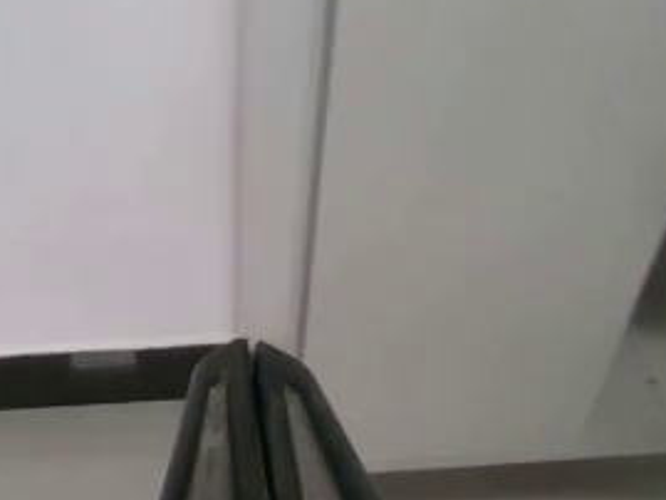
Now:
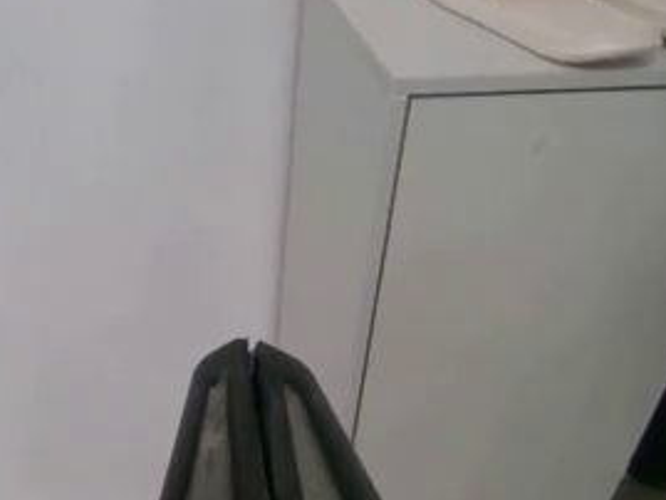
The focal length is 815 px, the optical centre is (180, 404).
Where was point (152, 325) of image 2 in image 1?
[78, 47]
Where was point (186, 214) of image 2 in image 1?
out of view
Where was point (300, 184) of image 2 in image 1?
out of view
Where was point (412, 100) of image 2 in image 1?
out of view
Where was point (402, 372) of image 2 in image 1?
out of view
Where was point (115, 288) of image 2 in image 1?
out of view
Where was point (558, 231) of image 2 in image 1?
out of view
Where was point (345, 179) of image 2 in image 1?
out of view
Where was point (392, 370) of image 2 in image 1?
out of view
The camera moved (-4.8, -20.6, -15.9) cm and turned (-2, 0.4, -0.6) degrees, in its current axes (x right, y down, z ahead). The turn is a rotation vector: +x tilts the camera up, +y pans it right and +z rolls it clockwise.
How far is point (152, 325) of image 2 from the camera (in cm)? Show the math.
Match in image 1: (78, 47)
Lens distortion: small
With the camera's turn undone = (78, 47) rotated by (2, -0.4, 0.6) degrees = (74, 11)
Shift in y = 11 − 325 = -314 px
Pixels from centre = 11 − 404 = -393 px
Depth = (focal length × move down − pixels from centre × move ahead) ÷ shift = (815 × (-20.6) − (-393) × (-15.9)) ÷ (-314) = (-16789 − 6248.7) ÷ (-314) = -23037.7 ÷ (-314) = 73.4 cm
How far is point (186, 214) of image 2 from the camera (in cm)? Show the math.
Match in image 1: out of view, so can't triangulate
Depth ≈ 66.5 cm
